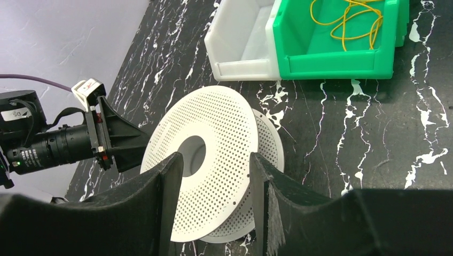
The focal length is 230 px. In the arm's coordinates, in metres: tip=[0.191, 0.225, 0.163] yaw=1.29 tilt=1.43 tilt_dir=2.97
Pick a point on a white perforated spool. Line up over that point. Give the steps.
White perforated spool: at (211, 114)
Going straight down, the gripper lands at: (303, 199)
Offset right in the image ≈ -0.073 m
Offset up in the image ≈ 0.105 m
Image right, in the arm's axes = (cos(yaw), sin(yaw)) = (cos(1.29), sin(1.29)) = (0.277, 0.961)
Image up, in the arm's axes = (-sin(yaw), cos(yaw)) = (-0.961, 0.277)
Move = offset right × image right + offset up × image up = -0.073 × (0.277, 0.961) + 0.105 × (-0.961, 0.277) = (-0.121, -0.041) m
New position = tip + move = (0.191, 0.225) + (-0.121, -0.041) = (0.070, 0.184) m
Length of the move = √((-0.121)² + (-0.041)²) = 0.128 m
Lined up before moving (within 0.02 m)? 0.128 ≥ 0.02, so no
